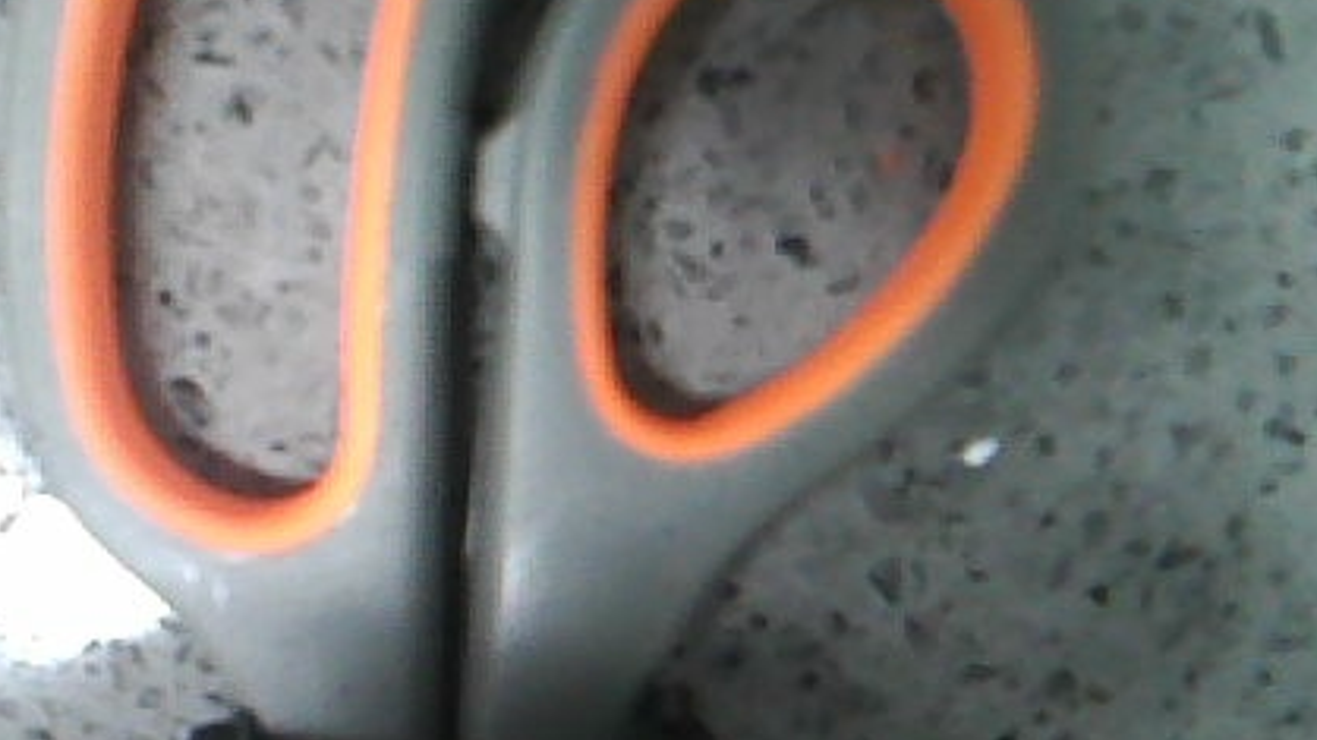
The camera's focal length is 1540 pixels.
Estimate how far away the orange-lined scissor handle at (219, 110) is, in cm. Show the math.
Physical size ≈ 2.7 cm
Edge pixels: (55, 87), (404, 136)
Size in pixels = √((404 − 55)² + (136 − 87)²) = 352 px
Distance from the camera = focal length × physical size / size in pixels = 1540 × 2.7 / 352 = 11.8 cm
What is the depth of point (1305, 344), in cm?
12.5
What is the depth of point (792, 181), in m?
0.123
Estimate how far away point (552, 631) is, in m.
0.117
